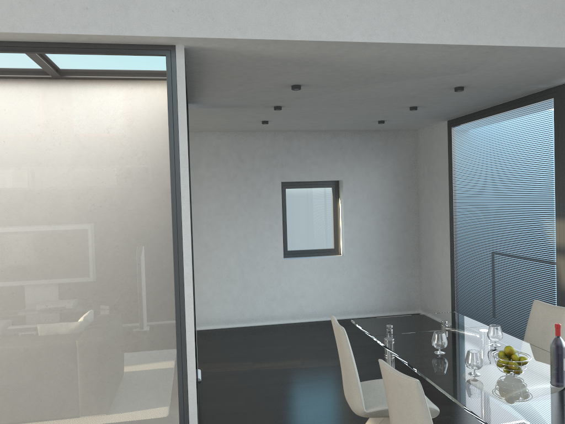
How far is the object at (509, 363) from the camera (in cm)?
273.5
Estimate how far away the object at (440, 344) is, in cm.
315.4
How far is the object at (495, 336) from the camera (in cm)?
327.5
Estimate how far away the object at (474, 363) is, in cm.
276.2
